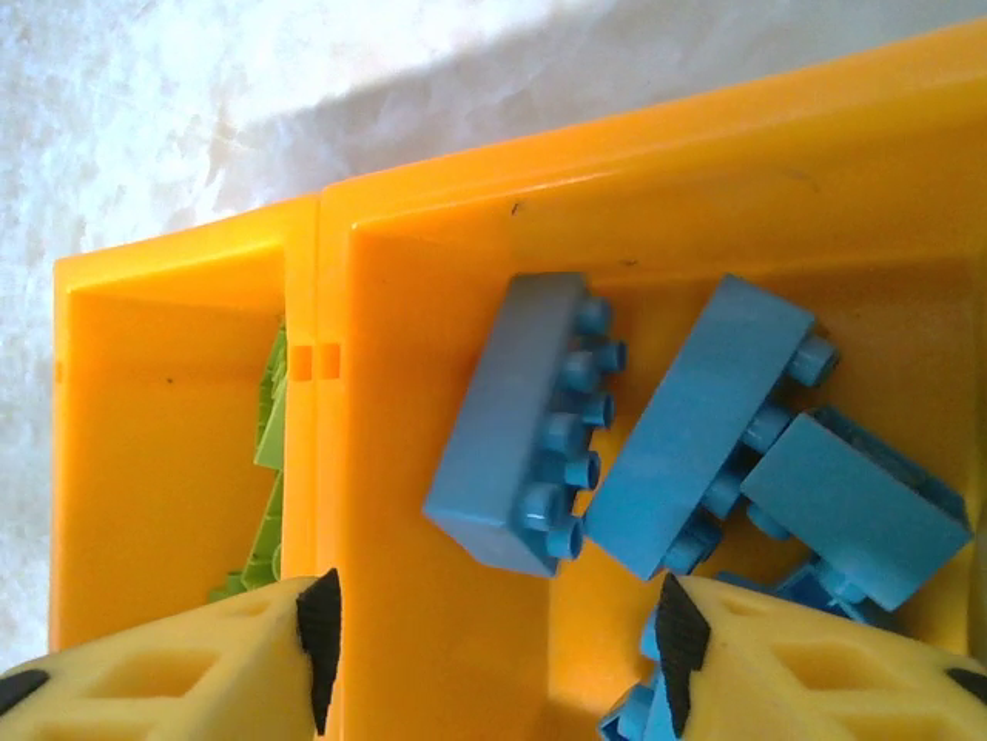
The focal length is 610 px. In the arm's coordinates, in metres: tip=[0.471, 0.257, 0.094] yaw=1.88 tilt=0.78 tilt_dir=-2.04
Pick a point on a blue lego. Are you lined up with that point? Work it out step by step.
Blue lego: at (518, 459)
Spot straight below the gripper: (613, 553)
Gap right in the image ≈ -0.013 m
Gap up in the image ≈ 0.021 m
Image right, in the arm's axes = (cos(yaw), sin(yaw)) = (cos(1.88), sin(1.88)) = (-0.304, 0.953)
Image up, in the arm's axes = (-sin(yaw), cos(yaw)) = (-0.953, -0.304)
Move = gap right × image right + gap up × image up = -0.013 × (-0.304, 0.953) + 0.021 × (-0.953, -0.304) = (-0.016, -0.019) m
Target = tip + move = (0.471, 0.257) + (-0.016, -0.019) = (0.455, 0.238) m
Distance to move = √((-0.016)² + (-0.019)²) = 0.025 m
Lined up (within 0.02 m)? 0.025 ≥ 0.02, so no
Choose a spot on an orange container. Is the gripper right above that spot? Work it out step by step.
Orange container: at (827, 184)
Spot straight below the gripper: (613, 553)
Gap right in the image ≈ 0.044 m
Gap up in the image ≈ 0.063 m
Image right, in the arm's axes = (cos(yaw), sin(yaw)) = (cos(1.88), sin(1.88)) = (-0.304, 0.953)
Image up, in the arm's axes = (-sin(yaw), cos(yaw)) = (-0.953, -0.304)
Move = gap right × image right + gap up × image up = 0.044 × (-0.304, 0.953) + 0.063 × (-0.953, -0.304) = (-0.073, 0.023) m
Target = tip + move = (0.471, 0.257) + (-0.073, 0.023) = (0.398, 0.280) m
Distance to move = √((-0.073)² + 0.023²) = 0.077 m
Lined up (within 0.02 m)? 0.077 ≥ 0.02, so no
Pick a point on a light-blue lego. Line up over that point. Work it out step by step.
Light-blue lego: at (882, 524)
Spot straight below the gripper: (613, 553)
Gap right in the image ≈ 0.049 m
Gap up in the image ≈ 0.011 m
Image right, in the arm's axes = (cos(yaw), sin(yaw)) = (cos(1.88), sin(1.88)) = (-0.304, 0.953)
Image up, in the arm's axes = (-sin(yaw), cos(yaw)) = (-0.953, -0.304)
Move = gap right × image right + gap up × image up = 0.049 × (-0.304, 0.953) + 0.011 × (-0.953, -0.304) = (-0.025, 0.043) m
Target = tip + move = (0.471, 0.257) + (-0.025, 0.043) = (0.446, 0.300) m
Distance to move = √((-0.025)² + 0.043²) = 0.050 m
Lined up to begin with (within 0.02 m)? 0.050 ≥ 0.02, so no
